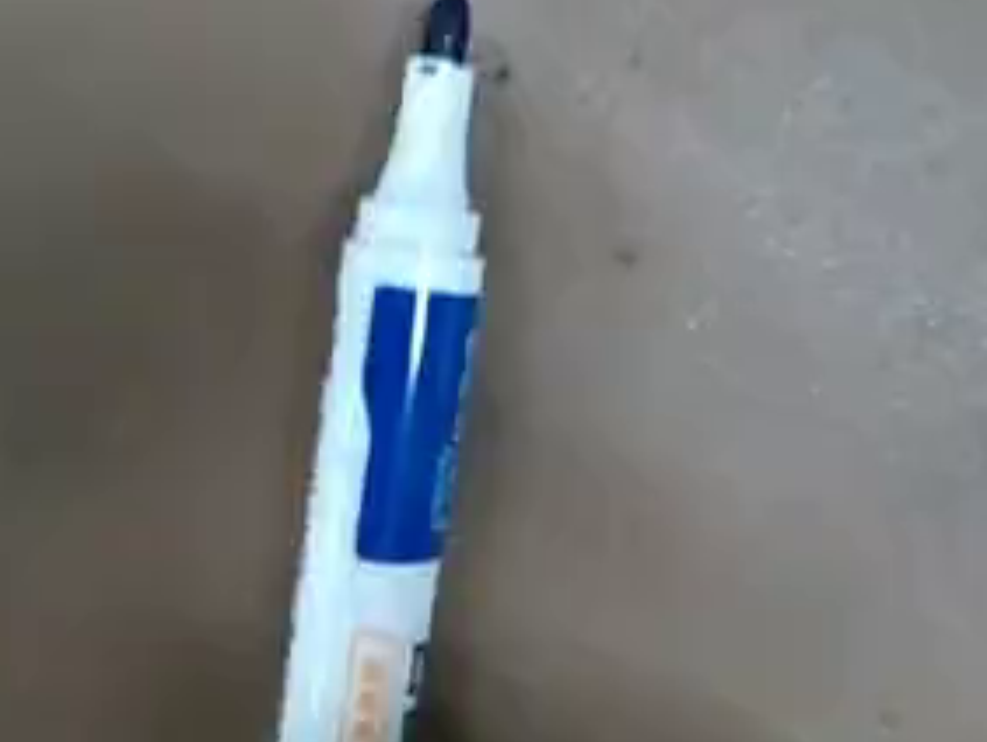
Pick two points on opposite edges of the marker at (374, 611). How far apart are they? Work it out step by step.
Real size ≈ 1.5 cm
Edge pixels: (294, 600), (432, 620)
Size in the image = √((432 − 294)² + (620 − 600)²) = 139 px
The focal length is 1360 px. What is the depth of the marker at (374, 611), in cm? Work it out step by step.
Distance = focal length × real size ÷ size in the image = 1360 × 1.5 ÷ 139 = 14.7 cm
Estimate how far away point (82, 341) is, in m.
0.151
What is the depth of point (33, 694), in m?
0.156
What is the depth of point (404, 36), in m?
0.145
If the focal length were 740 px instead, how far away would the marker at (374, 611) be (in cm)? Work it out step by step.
Distance = focal length × real size ÷ size in the image = 740 × 1.5 ÷ 139 = 8.0 cm
